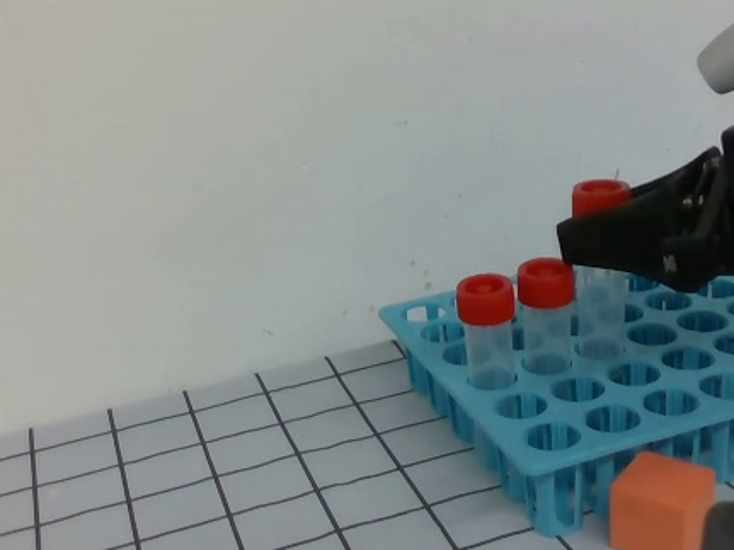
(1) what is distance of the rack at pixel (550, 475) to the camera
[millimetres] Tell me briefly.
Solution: Depth: 470 mm.
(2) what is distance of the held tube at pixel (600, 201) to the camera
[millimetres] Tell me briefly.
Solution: Depth: 507 mm.
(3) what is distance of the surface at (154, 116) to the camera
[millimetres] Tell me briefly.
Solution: Depth: 613 mm.
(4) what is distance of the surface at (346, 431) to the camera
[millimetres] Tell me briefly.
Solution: Depth: 609 mm.
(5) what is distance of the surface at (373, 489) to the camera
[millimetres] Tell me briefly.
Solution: Depth: 548 mm.
